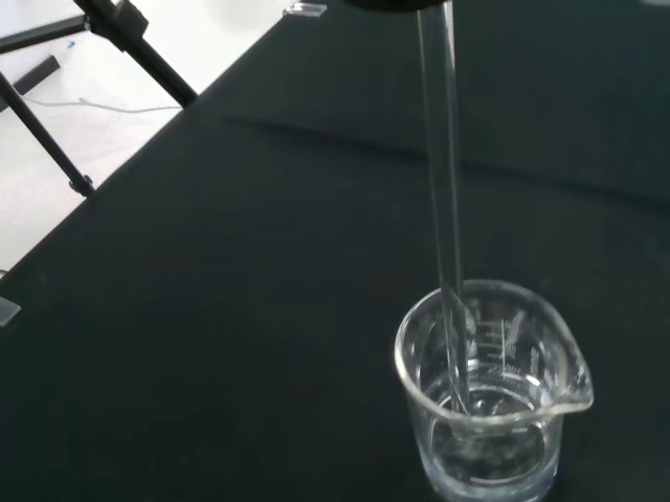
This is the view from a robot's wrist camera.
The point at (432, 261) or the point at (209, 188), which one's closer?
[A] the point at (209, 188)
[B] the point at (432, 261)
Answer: [B] the point at (432, 261)
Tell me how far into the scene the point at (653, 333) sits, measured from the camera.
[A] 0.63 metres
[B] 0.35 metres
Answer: [B] 0.35 metres
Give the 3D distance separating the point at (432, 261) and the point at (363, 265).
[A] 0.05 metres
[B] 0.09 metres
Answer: [A] 0.05 metres
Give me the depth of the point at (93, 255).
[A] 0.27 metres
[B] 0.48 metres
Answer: [B] 0.48 metres
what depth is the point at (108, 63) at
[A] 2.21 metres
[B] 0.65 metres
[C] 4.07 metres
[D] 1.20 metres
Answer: [A] 2.21 metres
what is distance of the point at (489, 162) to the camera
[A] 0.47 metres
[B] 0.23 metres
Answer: [A] 0.47 metres
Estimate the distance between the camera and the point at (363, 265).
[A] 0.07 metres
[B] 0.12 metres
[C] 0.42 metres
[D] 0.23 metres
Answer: [C] 0.42 metres
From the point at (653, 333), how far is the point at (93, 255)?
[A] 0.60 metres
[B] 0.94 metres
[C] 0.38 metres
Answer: [C] 0.38 metres
